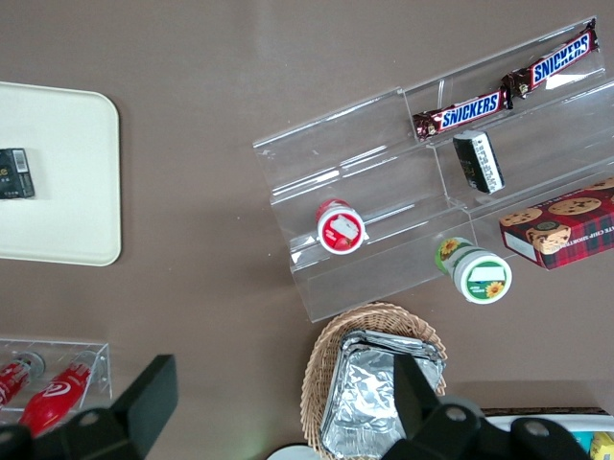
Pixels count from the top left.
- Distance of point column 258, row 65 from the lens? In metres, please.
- Looks like 0.54 m.
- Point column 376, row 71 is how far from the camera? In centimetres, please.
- It's 54 cm away.
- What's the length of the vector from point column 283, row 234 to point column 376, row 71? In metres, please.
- Estimated: 0.28 m.
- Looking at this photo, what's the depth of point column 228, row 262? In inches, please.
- I'd say 24 in.
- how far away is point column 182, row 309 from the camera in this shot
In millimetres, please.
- About 625 mm.
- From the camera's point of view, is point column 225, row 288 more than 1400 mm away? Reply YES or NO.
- NO
